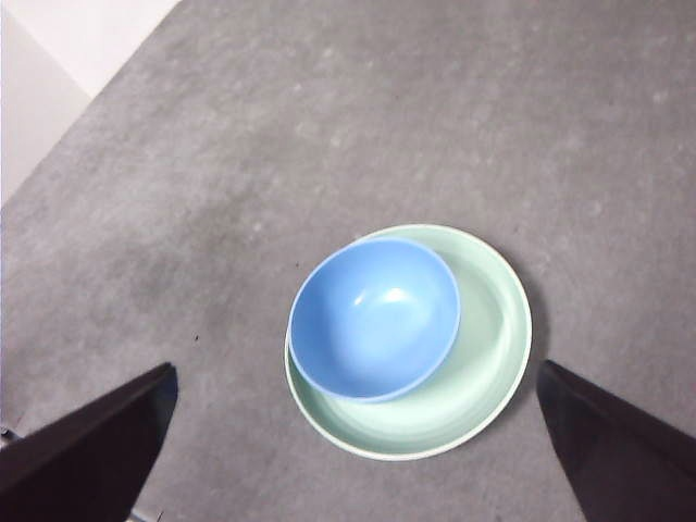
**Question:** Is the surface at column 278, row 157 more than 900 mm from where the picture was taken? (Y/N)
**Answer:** N

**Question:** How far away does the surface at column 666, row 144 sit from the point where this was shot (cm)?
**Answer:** 41.9 cm

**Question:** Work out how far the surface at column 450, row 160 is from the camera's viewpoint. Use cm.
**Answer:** 49.0 cm

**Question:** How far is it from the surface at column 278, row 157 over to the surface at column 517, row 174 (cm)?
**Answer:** 27.5 cm

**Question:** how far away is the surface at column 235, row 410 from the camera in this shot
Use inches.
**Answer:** 16.7 in

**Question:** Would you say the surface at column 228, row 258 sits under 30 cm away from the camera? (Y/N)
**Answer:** N

